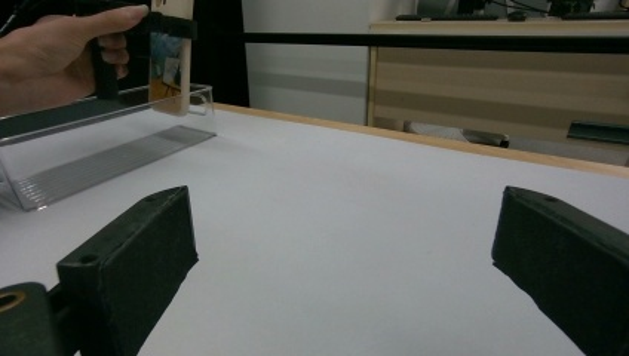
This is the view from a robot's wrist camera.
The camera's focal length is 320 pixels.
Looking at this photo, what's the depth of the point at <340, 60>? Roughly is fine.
61 in
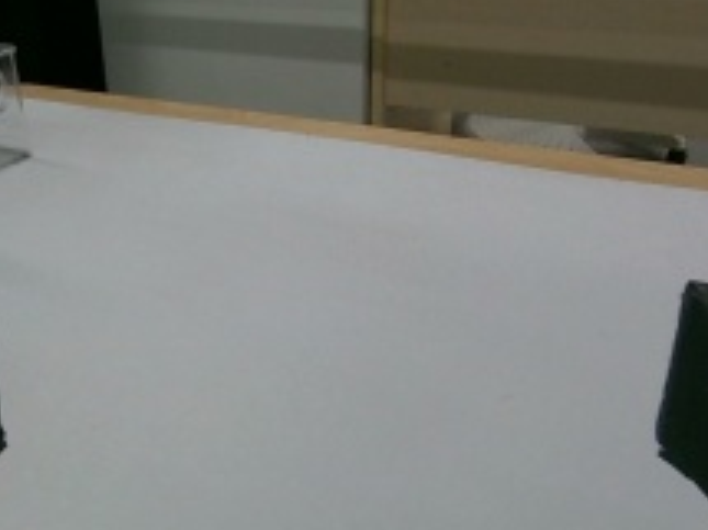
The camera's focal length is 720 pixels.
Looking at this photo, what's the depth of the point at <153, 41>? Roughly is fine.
68 in
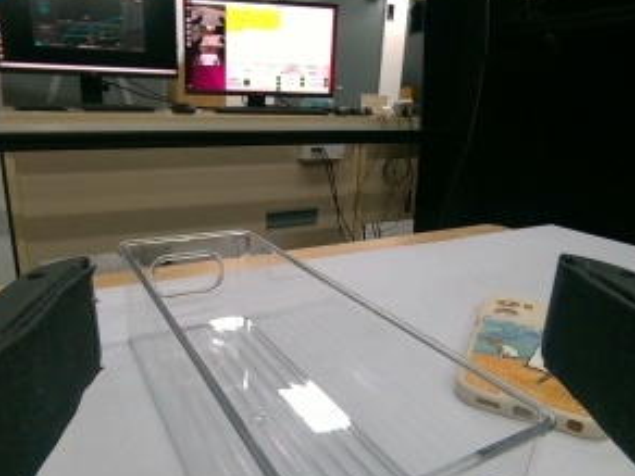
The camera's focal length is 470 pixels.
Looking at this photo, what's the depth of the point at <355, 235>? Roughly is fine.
76 in
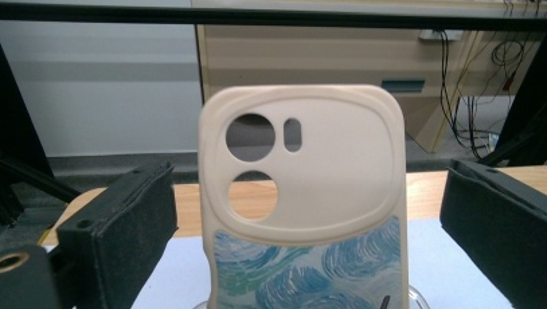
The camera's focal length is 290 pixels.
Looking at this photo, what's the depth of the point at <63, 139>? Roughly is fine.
49 in
